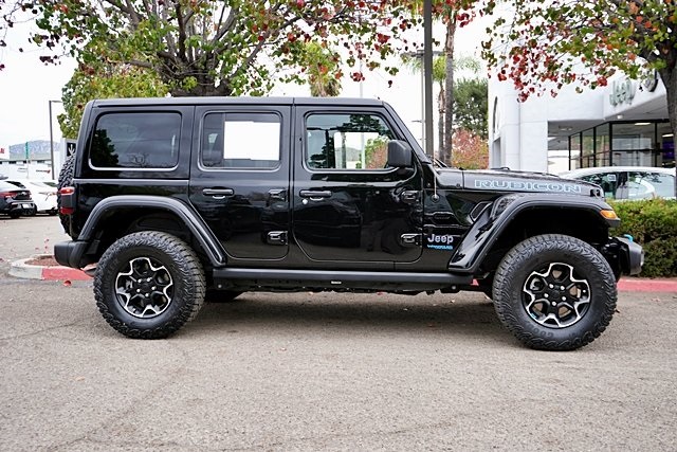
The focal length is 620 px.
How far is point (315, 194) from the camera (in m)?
4.55
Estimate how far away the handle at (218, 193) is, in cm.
466.3
